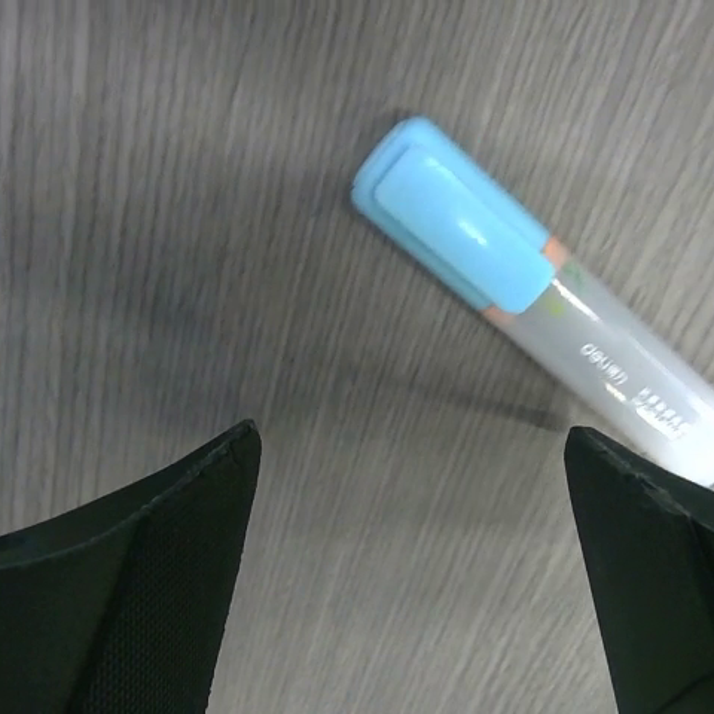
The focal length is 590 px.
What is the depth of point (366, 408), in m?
0.154
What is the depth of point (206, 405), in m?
0.152
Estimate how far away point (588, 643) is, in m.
0.190
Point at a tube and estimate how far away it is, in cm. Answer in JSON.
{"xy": [549, 298], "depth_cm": 12.9}
